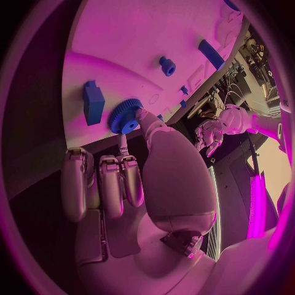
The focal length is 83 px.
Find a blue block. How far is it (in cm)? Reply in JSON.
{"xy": [93, 101], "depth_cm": 4.9}
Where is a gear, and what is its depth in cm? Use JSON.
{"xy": [125, 117], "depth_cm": 11.2}
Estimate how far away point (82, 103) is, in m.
0.064
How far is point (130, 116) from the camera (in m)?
0.113
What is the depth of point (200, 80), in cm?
19.0
